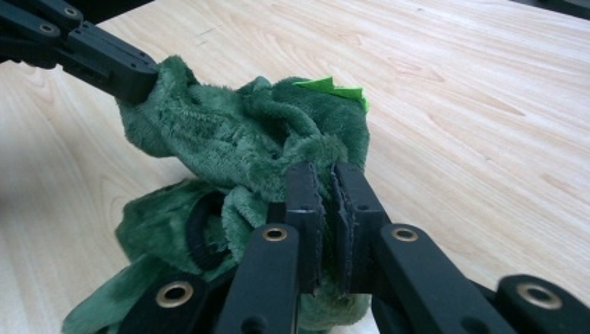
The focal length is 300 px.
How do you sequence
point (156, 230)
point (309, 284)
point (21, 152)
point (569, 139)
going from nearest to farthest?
point (309, 284) < point (156, 230) < point (569, 139) < point (21, 152)

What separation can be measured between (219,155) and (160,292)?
0.280ft

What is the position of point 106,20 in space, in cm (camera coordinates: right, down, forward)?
(-26.7, -20.8, 42.6)

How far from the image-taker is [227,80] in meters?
0.311

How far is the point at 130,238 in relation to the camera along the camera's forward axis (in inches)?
6.79

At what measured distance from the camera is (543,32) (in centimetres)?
31.7

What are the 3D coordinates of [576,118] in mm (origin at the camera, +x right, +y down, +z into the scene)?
(225, -38, 240)

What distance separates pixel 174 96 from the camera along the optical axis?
16.0 cm

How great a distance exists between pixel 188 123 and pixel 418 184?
159 millimetres

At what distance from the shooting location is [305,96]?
6.01 inches

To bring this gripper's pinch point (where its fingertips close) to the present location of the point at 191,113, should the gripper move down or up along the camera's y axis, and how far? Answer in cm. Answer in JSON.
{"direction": "up", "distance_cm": 3.3}

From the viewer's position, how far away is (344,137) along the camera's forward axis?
125 mm

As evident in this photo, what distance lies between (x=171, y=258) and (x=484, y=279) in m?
0.176

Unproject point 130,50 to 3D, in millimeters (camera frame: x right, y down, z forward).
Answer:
(-86, -61, 158)

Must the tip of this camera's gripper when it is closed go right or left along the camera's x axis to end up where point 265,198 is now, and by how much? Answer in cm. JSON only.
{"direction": "left", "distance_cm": 1.9}

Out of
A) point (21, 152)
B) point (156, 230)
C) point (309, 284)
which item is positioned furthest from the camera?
point (21, 152)

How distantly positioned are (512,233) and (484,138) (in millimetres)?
81

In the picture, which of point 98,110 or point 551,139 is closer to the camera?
point 551,139

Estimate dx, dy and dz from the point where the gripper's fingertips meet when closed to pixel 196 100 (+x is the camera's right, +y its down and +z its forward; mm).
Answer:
(-62, -42, 52)

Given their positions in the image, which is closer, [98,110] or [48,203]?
[48,203]

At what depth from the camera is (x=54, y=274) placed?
0.640ft

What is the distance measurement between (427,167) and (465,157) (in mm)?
31

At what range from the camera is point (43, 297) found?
186 mm

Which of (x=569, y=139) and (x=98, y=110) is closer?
(x=569, y=139)

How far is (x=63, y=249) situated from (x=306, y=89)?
0.197 m

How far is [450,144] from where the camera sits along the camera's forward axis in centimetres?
23.5

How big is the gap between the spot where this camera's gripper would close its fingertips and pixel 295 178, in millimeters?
25
